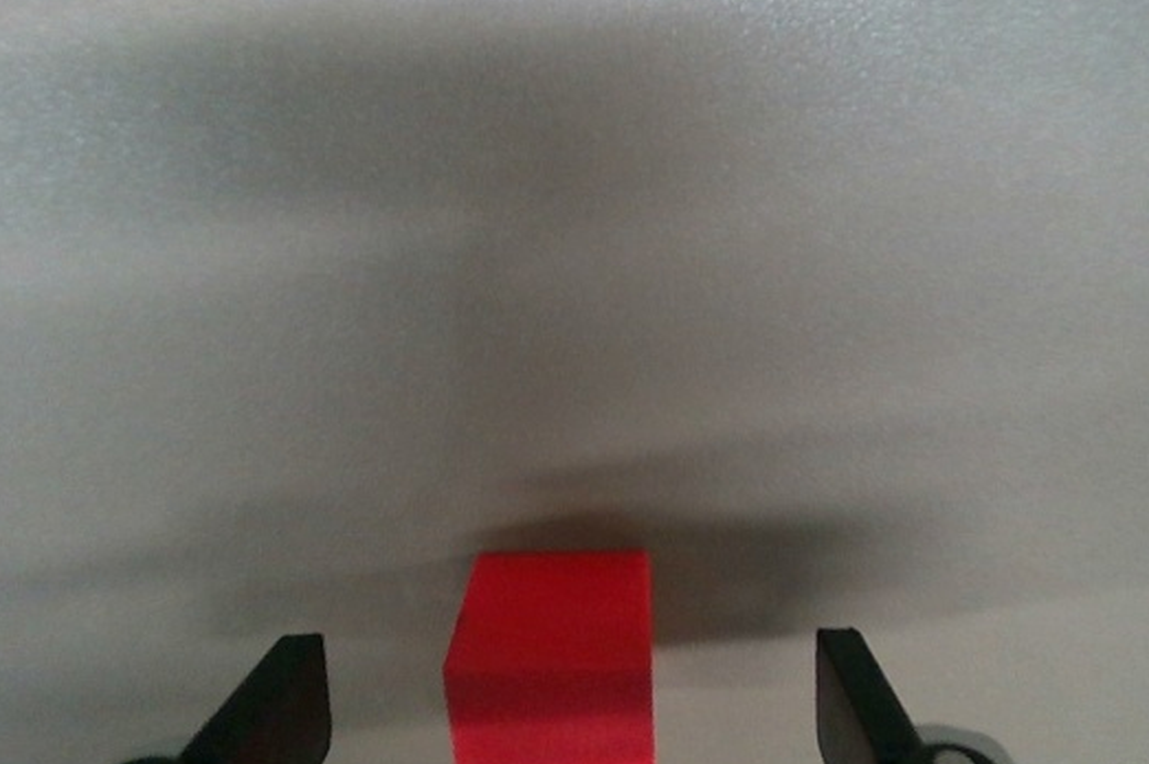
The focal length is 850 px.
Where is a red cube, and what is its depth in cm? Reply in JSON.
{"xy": [548, 670], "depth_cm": 14.4}
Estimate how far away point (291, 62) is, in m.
0.14
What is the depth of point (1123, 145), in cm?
14.6
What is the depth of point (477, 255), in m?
0.15
